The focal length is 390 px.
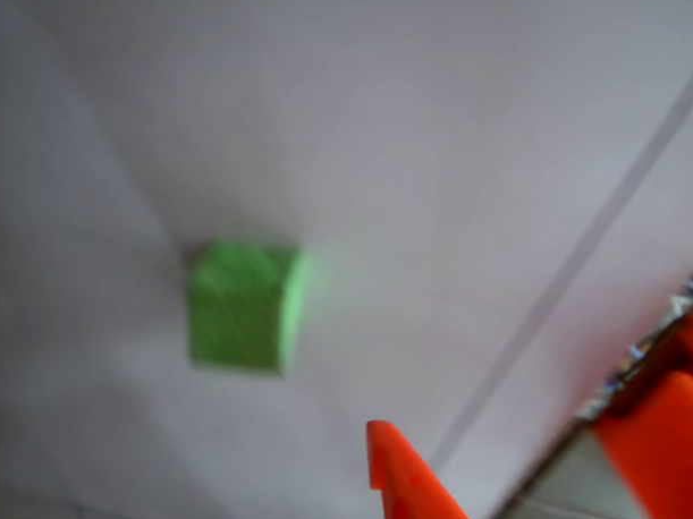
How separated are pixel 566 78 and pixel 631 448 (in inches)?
6.02

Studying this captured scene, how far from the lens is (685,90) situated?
12.1 cm

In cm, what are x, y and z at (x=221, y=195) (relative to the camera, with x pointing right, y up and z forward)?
(-4.7, 2.4, 14.8)

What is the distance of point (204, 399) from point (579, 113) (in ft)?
0.636

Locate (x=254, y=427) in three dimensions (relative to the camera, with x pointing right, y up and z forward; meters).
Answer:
(-0.046, -0.084, 0.195)

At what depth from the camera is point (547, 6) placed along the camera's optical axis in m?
0.115

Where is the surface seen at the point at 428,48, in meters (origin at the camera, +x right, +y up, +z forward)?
(0.025, 0.065, 0.122)

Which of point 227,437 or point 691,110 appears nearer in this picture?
point 691,110

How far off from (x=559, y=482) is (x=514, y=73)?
19.9 centimetres

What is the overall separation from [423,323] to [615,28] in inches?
4.58

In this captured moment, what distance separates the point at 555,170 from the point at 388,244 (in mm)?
62

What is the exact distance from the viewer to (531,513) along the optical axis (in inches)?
8.37

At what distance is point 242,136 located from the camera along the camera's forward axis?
0.454 feet

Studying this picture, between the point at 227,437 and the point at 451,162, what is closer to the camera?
the point at 451,162

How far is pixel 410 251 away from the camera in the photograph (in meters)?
0.151

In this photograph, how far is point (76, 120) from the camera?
0.141 meters

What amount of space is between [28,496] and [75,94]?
0.251 m

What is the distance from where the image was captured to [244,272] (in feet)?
0.451

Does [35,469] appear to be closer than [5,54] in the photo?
No

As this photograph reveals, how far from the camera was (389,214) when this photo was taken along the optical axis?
0.478 feet

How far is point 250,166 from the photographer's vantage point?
14.2 centimetres
